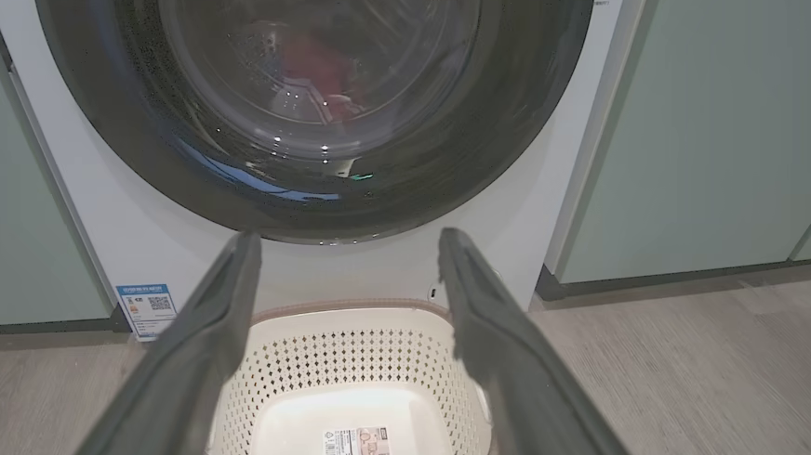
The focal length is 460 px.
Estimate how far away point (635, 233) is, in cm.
64.2
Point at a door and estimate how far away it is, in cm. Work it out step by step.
Location: (75, 53)
Endpoints: (53, 56), (579, 56)
Span in the image = 579 − 53 = 526 px
Actual span ≈ 48.3 cm
Distance from the camera = focal length × actual span ÷ span in the image = 460 × 48.3 ÷ 526 = 42.2 cm
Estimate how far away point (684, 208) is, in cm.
62.5
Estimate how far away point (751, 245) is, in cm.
69.2
